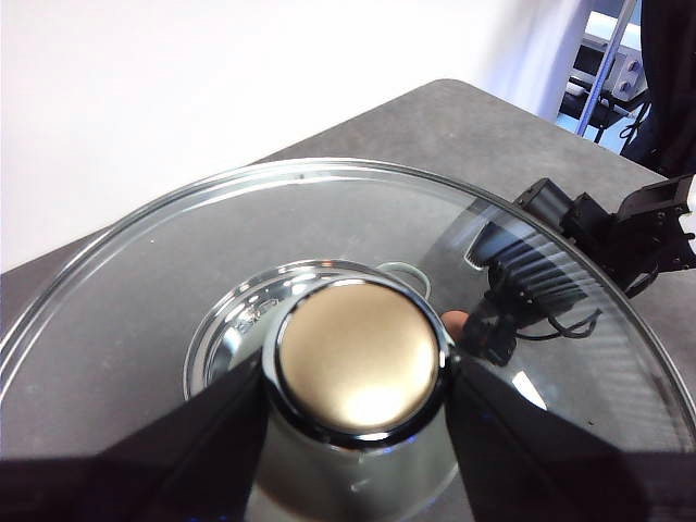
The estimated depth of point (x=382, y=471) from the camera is 11.1 centimeters.
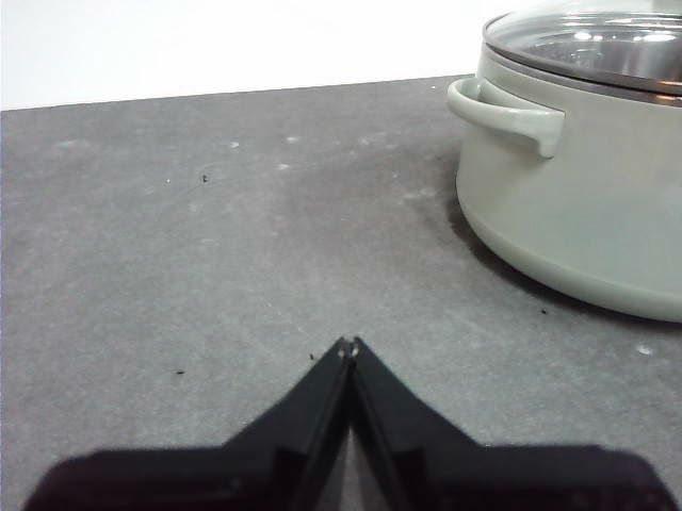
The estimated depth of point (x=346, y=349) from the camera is 12.3 centimeters.
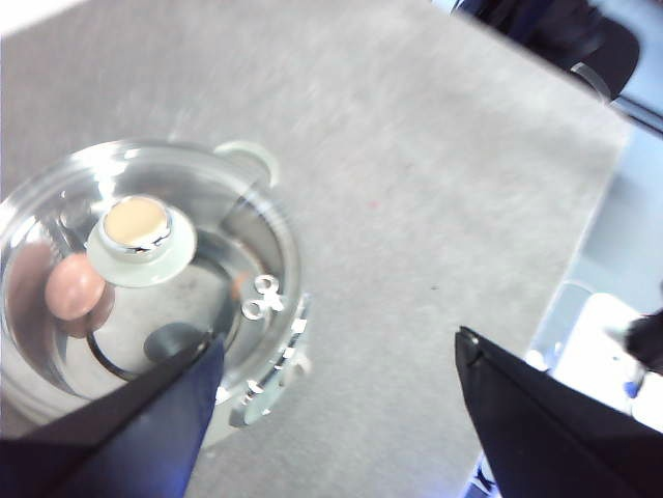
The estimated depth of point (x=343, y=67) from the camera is 74.3 centimeters.
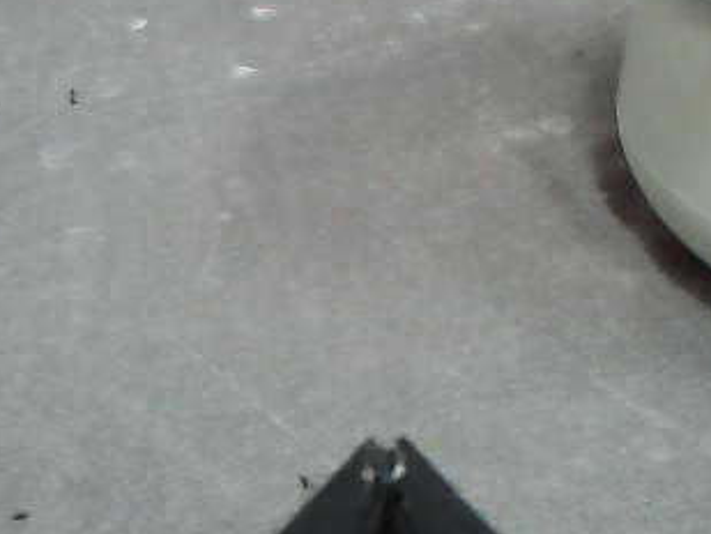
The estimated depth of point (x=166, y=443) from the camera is 28.6 centimeters.
